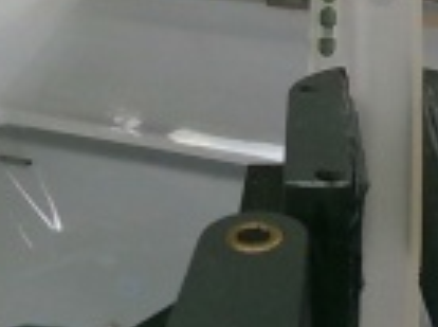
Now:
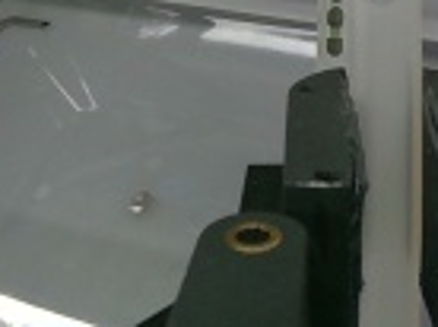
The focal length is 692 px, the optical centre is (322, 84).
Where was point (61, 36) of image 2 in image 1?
[42, 173]
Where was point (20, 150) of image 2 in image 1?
[1, 282]
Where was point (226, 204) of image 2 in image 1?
out of view
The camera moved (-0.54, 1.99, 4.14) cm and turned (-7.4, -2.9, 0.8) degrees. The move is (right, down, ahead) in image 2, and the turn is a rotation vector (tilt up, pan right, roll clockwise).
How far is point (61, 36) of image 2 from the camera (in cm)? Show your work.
Same point in image 1: (42, 173)
Lens distortion: small
With the camera's turn undone = (42, 173) rotated by (7.4, 2.9, -0.8) degrees = (85, 86)
Shift in y = 86 - 36 = 50 px
Pixels from centre = 86 - 84 = 2 px
Depth = (focal length * move down - pixels from centre * move ahead) / shift = (692 * 1.99 - 2 * 4.14) / 50 = (1377.08 - 8.28) / 50 = 1368.8 / 50 = 27.4 cm
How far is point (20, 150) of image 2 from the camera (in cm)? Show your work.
Same point in image 1: (1, 282)
Lens distortion: small
With the camera's turn undone = (1, 282) rotated by (7.4, 2.9, -0.8) degrees = (53, 189)
Shift in y = 189 - 150 = 39 px
Pixels from centre = 189 - 84 = 105 px
Depth = (focal length * move down - pixels from centre * move ahead) / shift = (692 * 1.99 - 105 * 4.14) / 39 = (1377.08 - 434.7) / 39 = 942.38 / 39 = 24.2 cm
